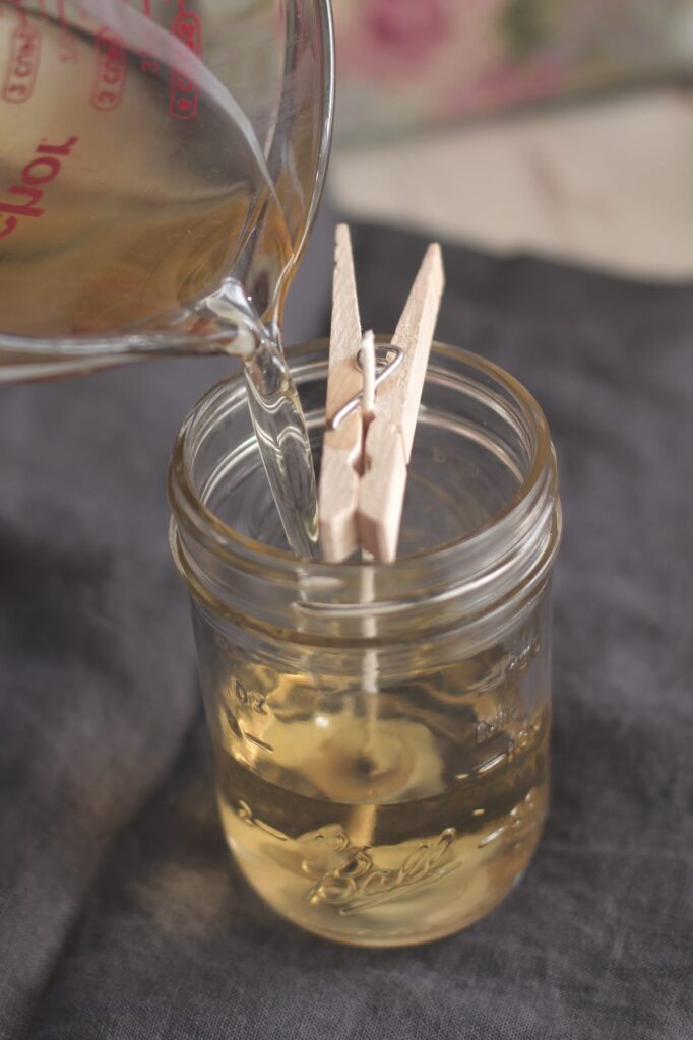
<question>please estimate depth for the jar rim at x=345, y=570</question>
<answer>That's 41.2 cm.</answer>
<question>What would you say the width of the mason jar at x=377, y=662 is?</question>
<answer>Best guess: 8.1 cm.</answer>
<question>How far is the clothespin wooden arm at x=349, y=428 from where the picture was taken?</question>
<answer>About 42.6 cm from the camera.</answer>
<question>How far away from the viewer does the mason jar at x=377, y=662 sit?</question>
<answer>Its depth is about 43.5 cm.</answer>
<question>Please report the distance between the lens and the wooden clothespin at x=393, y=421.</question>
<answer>Its depth is about 42.7 cm.</answer>
